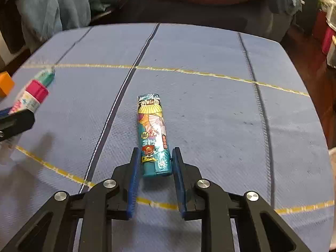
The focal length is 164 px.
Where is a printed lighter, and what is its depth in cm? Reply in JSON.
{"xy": [154, 135], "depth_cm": 12.7}
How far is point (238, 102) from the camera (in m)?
0.167
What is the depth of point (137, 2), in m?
0.531
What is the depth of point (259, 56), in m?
0.221
